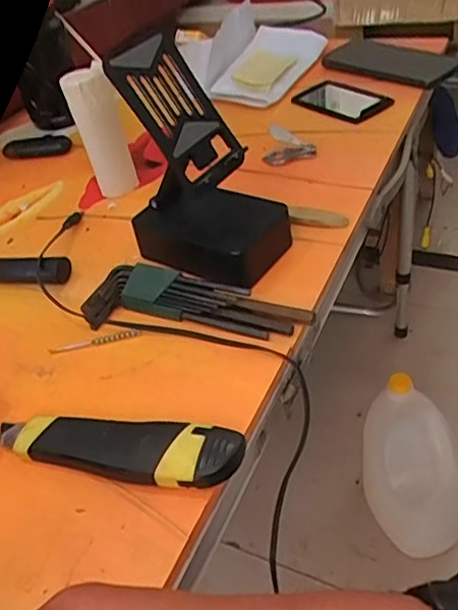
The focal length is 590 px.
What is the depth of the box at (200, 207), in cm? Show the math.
Endpoints: (102, 59), (253, 286)
True size: about 21.4 cm
Apparent size = sqrt((253 - 102)^2 + (286 - 59)^2) = 273 px
Distance = focal length * true size / apparent size = 590 * 21.4 / 273 = 46.2 cm
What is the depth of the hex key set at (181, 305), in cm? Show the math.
Endpoints: (86, 299), (308, 313)
True size: about 17.0 cm
Apparent size = sqrt((308 - 86)^2 + (313 - 299)^2) = 222 px
Distance = focal length * true size / apparent size = 590 * 17.0 / 222 = 45.2 cm
